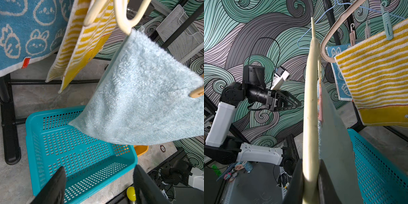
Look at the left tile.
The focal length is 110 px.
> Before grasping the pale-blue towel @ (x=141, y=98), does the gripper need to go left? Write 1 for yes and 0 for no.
0
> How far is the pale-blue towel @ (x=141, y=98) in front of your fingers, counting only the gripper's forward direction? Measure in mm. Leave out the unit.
92
